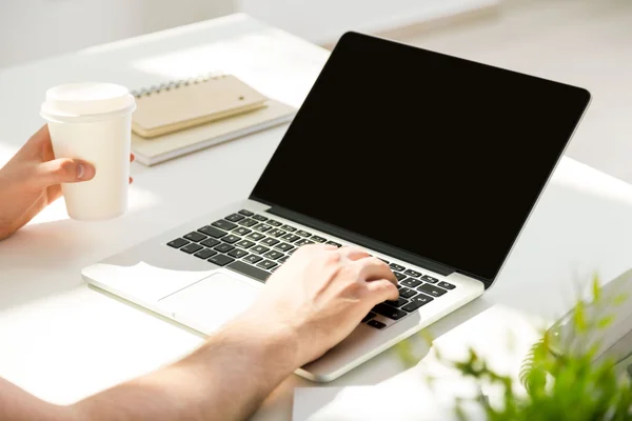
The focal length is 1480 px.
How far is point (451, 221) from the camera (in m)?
1.452
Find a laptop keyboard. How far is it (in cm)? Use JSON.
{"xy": [279, 243], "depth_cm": 147.0}
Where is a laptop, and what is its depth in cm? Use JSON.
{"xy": [373, 196], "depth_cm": 151.0}
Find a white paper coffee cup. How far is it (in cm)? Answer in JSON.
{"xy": [93, 143], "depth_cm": 147.3}
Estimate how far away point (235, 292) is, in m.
1.386
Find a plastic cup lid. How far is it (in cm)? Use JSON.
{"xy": [86, 100], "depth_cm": 144.6}
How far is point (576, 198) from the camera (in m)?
1.639
